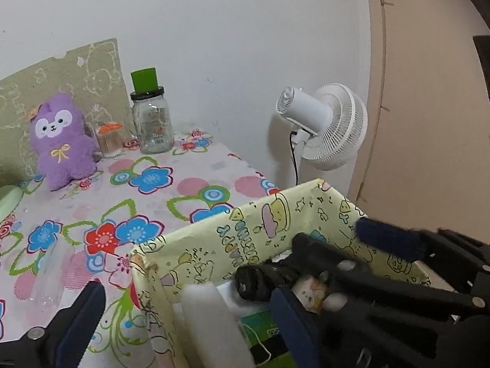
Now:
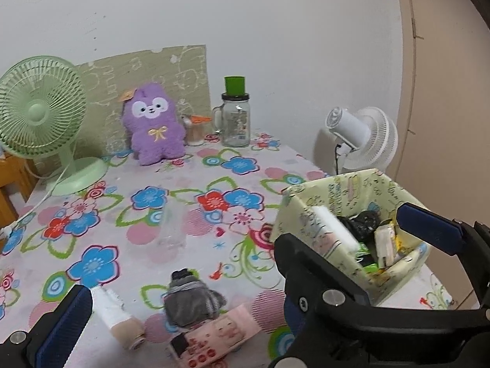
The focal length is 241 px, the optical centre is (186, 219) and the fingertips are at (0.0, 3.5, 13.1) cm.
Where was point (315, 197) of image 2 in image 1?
[192, 250]
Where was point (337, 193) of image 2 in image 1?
[241, 234]
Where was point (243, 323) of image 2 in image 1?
out of view
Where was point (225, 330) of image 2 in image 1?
out of view
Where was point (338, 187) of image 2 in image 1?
[241, 226]
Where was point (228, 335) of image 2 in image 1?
out of view
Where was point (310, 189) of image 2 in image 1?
[178, 243]
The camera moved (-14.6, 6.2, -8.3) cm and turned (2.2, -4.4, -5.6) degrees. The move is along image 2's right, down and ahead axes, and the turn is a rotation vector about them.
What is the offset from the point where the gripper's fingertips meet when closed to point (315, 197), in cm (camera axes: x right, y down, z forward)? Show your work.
Same point in image 1: (192, 250)
Lens distortion: too large to triangulate
Estimated depth: about 27.3 cm
Right of the camera: about 16.3 cm
Down from the camera: about -2.8 cm
From the fingertips = (right, down, depth) - fingertips = (16.3, -2.8, 27.3) - (0.0, 3.5, 13.1) = (16.3, -6.3, 14.2) cm
Would closing now pinch that exact spot? no
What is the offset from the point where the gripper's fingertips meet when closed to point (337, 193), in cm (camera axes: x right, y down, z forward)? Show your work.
Same point in image 1: (241, 234)
Lens distortion: too large to triangulate
Estimated depth: about 28.1 cm
Right of the camera: about 20.7 cm
Down from the camera: about -3.6 cm
From the fingertips = (right, down, depth) - fingertips = (20.7, -3.6, 28.1) - (0.0, 3.5, 13.1) = (20.7, -7.1, 15.0) cm
Would closing now pinch that exact spot? no
